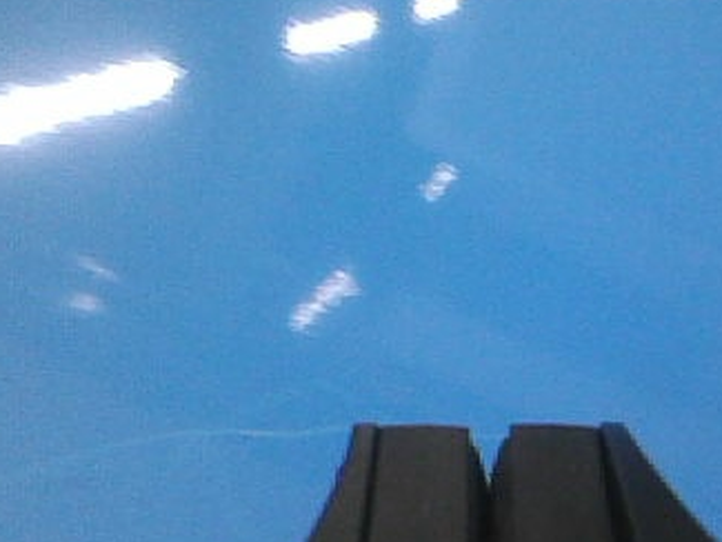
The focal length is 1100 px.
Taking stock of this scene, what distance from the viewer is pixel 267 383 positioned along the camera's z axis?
0.691ft

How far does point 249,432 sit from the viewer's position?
0.210 meters

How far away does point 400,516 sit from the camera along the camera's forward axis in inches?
3.75

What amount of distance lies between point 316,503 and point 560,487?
115 mm

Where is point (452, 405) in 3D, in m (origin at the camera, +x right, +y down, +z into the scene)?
(0.017, 0.025, 0.206)

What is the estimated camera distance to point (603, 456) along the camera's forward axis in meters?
0.103

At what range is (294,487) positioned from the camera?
20.9 cm

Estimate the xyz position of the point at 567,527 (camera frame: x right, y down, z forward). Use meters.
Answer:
(0.018, 0.022, 0.094)

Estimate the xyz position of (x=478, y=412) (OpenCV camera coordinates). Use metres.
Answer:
(0.022, 0.026, 0.205)

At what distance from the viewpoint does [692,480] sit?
195 millimetres

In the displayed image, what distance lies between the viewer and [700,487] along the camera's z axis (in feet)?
0.638

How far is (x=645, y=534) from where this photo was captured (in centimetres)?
9.1

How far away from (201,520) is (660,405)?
87 millimetres

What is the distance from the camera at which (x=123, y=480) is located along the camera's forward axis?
20.9cm
